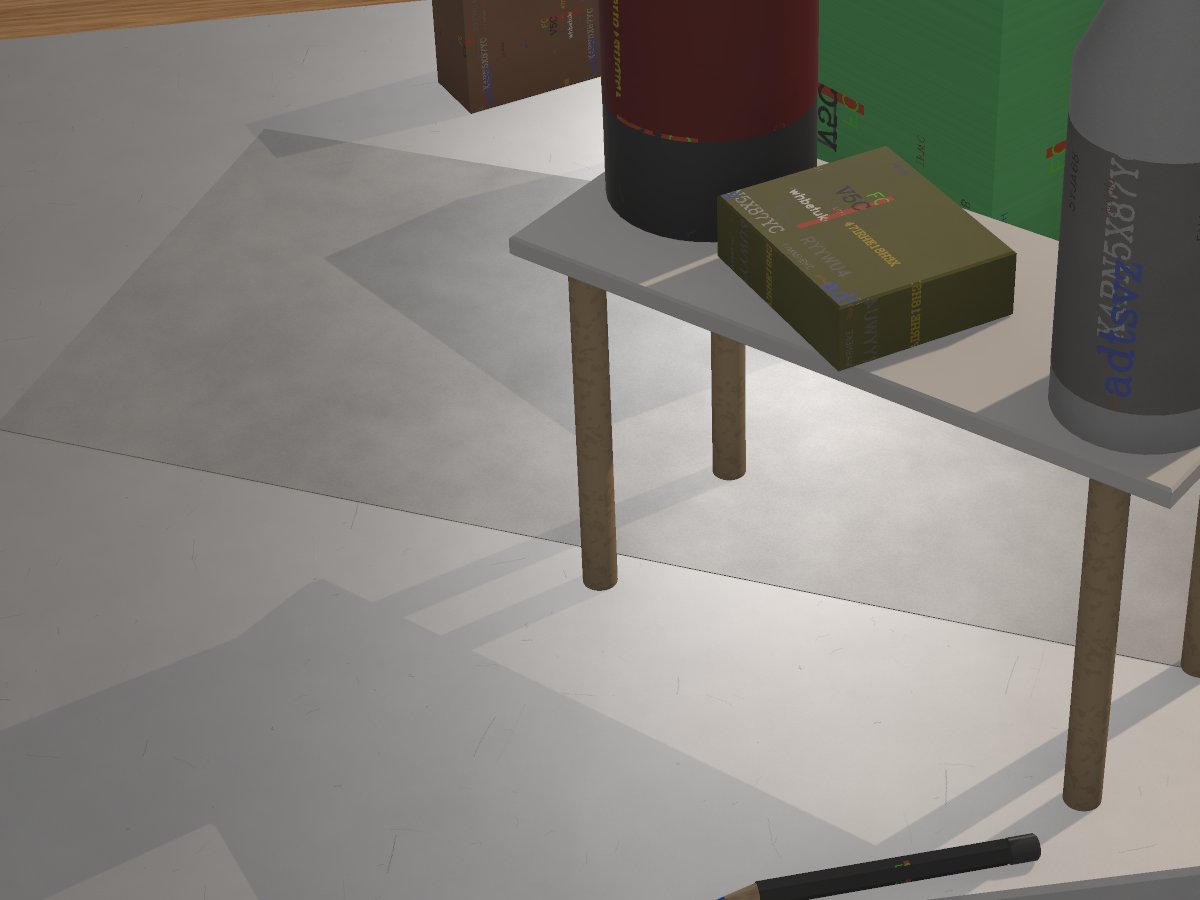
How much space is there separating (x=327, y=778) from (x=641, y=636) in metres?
0.133

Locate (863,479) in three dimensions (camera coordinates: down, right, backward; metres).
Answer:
(0.012, 0.105, -1.124)

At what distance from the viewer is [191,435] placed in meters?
1.164

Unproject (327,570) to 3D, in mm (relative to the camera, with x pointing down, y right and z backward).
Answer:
(46, -105, -1090)

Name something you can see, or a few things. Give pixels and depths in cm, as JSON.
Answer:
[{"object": "box", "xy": [865, 257], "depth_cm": 93.0}]

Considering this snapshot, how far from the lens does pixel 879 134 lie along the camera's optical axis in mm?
1252

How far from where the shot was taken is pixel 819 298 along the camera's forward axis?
36.12 inches

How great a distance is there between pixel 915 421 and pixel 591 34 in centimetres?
32.6

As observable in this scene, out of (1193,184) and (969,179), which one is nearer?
(1193,184)

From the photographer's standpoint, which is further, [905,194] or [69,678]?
[69,678]

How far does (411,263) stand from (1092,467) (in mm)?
461

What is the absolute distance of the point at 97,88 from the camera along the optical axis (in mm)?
1407

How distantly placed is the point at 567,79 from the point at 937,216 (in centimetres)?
47.0

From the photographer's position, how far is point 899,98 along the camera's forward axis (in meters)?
1.230

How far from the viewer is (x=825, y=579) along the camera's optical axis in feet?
3.525

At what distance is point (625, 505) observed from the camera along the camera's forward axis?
1.116 m

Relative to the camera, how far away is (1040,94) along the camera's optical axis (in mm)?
1196
